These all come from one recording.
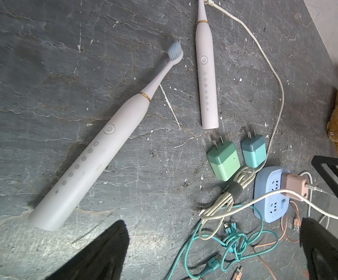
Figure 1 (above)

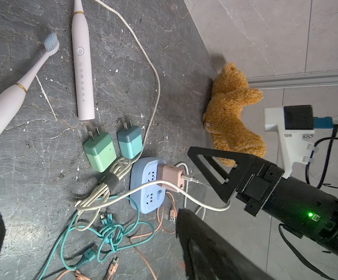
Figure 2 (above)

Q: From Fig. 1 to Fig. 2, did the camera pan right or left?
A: right
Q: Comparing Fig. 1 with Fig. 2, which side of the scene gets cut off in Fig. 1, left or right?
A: right
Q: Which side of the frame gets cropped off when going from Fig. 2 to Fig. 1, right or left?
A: right
